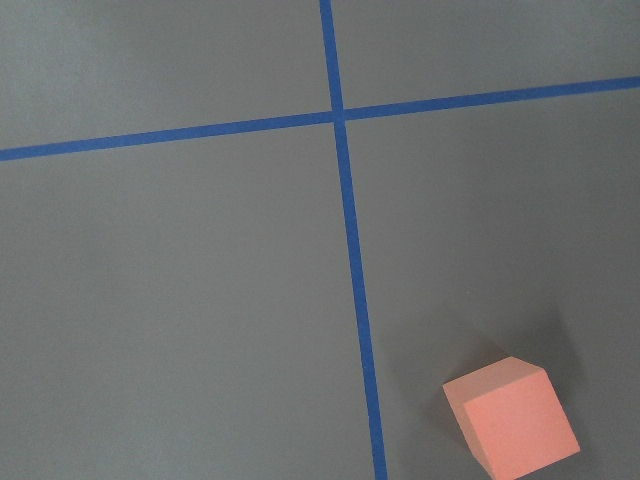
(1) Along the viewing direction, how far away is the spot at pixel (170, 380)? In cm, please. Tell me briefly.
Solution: 39.0 cm, roughly.
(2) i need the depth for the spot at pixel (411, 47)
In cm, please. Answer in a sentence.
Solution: It's about 40.6 cm away.
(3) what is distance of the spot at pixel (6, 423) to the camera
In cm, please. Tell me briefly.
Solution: Maybe 39.0 cm.
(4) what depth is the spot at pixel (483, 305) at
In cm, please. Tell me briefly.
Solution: About 38.9 cm from the camera.
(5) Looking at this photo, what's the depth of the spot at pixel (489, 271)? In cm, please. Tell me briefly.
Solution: Approximately 39.1 cm.
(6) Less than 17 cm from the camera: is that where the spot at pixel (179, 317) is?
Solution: no
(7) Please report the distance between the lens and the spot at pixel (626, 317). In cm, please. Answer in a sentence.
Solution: The depth is 38.6 cm.
